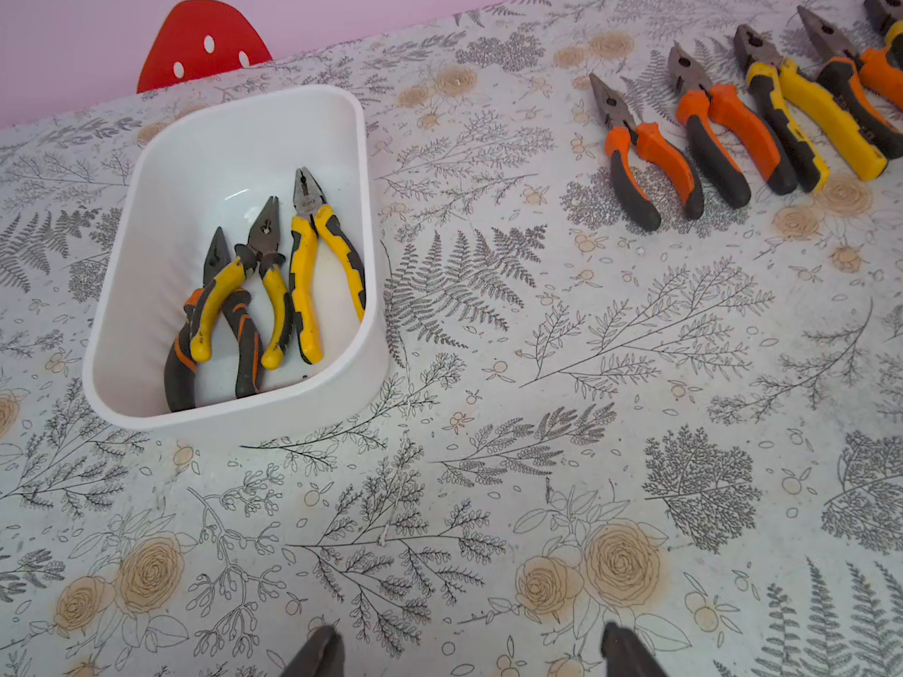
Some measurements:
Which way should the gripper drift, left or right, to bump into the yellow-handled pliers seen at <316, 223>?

Left

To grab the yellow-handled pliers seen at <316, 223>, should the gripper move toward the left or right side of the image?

Left

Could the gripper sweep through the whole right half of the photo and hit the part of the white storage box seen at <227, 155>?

No

